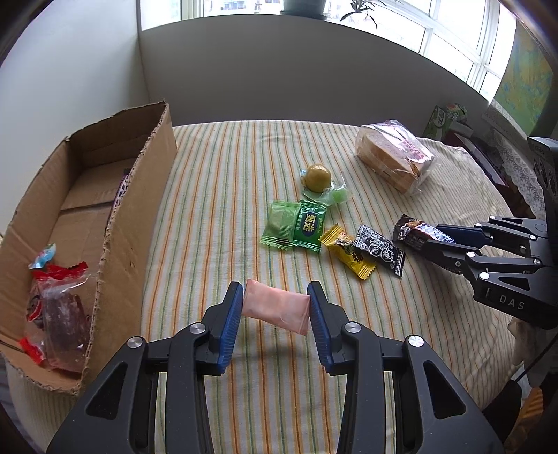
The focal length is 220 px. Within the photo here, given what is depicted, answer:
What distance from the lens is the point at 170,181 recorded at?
0.637 ft

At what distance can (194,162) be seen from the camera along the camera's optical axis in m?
0.211

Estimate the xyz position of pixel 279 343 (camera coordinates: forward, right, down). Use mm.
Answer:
(119, 2, 68)

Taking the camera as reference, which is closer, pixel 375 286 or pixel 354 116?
pixel 375 286

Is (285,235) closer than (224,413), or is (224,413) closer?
(224,413)

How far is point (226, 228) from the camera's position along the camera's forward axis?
168 mm

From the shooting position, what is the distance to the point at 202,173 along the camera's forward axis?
0.662 ft

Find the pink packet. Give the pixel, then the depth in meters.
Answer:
(277, 309), 0.113 meters

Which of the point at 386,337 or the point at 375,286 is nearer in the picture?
the point at 386,337

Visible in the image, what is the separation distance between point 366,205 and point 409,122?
806 mm

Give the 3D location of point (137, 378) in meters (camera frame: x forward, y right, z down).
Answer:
(0.047, -0.045, 0.047)

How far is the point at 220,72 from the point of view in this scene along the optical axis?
50.5 cm

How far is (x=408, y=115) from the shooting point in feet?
2.154

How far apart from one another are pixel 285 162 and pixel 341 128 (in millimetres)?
133

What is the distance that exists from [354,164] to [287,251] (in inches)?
5.72

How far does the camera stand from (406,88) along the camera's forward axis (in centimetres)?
55.9

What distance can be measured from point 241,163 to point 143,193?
0.366 ft

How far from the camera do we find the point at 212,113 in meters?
0.618
